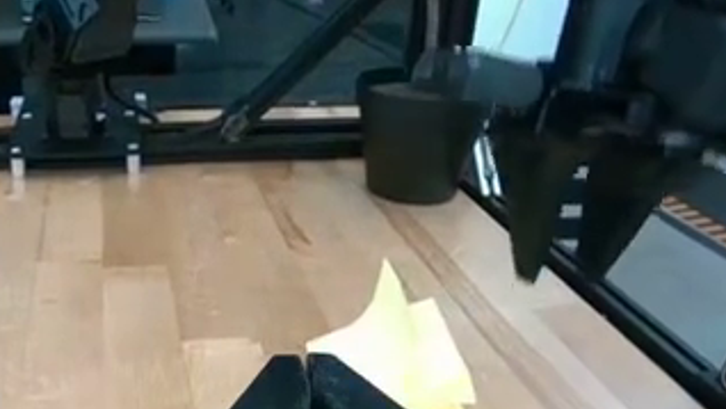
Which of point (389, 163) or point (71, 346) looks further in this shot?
point (389, 163)

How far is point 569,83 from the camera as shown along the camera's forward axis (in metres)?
0.35

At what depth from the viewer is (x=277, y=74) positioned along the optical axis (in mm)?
716

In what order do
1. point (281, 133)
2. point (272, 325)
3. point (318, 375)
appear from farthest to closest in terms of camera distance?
1. point (281, 133)
2. point (272, 325)
3. point (318, 375)

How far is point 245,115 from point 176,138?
7.1 cm

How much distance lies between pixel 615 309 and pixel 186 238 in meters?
0.31

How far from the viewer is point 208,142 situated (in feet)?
2.35

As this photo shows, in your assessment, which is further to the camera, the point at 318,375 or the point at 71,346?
the point at 71,346

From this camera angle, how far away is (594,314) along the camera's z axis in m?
0.52

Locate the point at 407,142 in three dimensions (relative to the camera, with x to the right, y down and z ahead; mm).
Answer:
(34, -50, 639)

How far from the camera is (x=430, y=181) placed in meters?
0.66

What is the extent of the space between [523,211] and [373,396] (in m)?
0.29

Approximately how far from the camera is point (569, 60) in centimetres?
35.1

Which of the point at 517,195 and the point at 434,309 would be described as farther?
the point at 434,309

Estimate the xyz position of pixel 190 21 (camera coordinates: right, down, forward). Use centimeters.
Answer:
(-24.2, -25.5, 102.8)

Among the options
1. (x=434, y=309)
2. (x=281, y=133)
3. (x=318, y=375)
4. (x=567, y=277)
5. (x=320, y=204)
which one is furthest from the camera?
(x=281, y=133)

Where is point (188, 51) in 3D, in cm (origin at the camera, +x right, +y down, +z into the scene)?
(-22.9, -20.0, 95.9)

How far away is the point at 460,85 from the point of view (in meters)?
0.32

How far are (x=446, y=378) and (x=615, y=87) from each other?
15.8 centimetres

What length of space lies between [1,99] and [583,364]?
808mm

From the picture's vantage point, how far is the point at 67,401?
14.55 inches

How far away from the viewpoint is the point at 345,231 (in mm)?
601

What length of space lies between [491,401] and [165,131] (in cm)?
44.4
